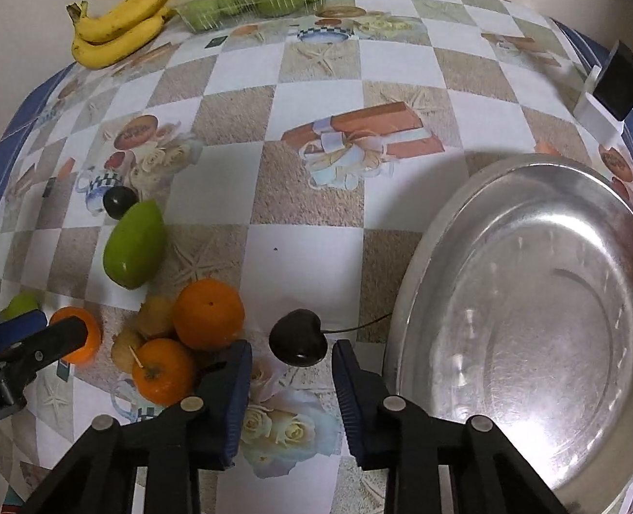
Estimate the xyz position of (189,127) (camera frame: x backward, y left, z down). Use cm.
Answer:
(-20.8, 9.9, -10.6)

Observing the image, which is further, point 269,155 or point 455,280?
point 269,155

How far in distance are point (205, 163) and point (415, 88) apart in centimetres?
16.6

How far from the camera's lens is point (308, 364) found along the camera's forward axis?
13.6 centimetres

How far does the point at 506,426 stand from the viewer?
4.76 inches

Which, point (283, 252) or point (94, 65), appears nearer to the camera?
point (283, 252)

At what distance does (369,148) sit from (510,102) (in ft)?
0.457

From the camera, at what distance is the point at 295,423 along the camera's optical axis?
0.139m

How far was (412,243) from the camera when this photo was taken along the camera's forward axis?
15.9 centimetres

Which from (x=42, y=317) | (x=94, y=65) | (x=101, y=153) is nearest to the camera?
(x=42, y=317)

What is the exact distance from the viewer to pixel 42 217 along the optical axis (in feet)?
0.708

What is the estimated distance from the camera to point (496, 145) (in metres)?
0.171

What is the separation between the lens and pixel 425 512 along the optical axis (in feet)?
0.128

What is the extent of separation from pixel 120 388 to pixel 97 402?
30mm

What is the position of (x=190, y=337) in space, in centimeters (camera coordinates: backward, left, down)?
(-13.3, 6.1, 3.9)

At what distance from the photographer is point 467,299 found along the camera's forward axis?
0.144 metres

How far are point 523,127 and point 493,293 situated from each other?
137 mm
